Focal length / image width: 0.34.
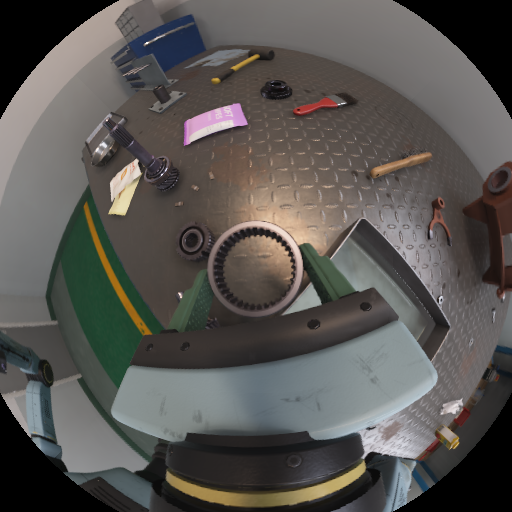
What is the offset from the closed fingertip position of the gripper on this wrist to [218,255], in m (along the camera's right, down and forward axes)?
(-0.032, -0.010, -0.004)

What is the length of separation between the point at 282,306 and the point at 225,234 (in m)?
0.075

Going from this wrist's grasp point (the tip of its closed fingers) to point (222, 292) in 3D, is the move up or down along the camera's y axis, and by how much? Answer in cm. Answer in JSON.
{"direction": "down", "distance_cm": 2.1}

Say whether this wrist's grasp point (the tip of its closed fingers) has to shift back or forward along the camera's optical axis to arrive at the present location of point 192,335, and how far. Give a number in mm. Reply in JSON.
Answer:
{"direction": "back", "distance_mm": 88}

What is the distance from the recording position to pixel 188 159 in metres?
0.331

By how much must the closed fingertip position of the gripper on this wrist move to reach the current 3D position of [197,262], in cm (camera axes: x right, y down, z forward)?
(-10.0, 0.2, 13.8)

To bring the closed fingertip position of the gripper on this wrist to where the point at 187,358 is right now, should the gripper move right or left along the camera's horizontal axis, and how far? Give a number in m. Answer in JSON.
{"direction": "left", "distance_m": 0.025}

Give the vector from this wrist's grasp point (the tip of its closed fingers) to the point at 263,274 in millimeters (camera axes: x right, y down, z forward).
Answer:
(12, 20, 121)

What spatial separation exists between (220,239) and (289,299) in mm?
74

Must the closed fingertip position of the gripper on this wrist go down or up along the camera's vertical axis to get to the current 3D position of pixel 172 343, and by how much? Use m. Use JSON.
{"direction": "down", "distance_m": 0.028}

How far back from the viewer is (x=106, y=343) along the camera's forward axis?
991 mm

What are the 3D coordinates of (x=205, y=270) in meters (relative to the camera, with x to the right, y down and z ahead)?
(-0.044, 0.013, 0.149)

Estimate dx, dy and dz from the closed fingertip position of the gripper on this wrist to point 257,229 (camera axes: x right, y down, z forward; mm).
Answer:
(2, -31, -10)

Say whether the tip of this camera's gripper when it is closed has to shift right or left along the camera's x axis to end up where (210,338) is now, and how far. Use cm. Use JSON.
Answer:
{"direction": "left", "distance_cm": 1.7}

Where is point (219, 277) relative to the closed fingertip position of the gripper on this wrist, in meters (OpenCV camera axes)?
(-0.031, 0.009, -0.006)

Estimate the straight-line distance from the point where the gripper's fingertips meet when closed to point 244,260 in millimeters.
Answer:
129

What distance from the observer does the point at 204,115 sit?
32.5cm

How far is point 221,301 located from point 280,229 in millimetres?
75

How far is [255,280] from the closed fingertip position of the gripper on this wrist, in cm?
12.5

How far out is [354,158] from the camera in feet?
0.924
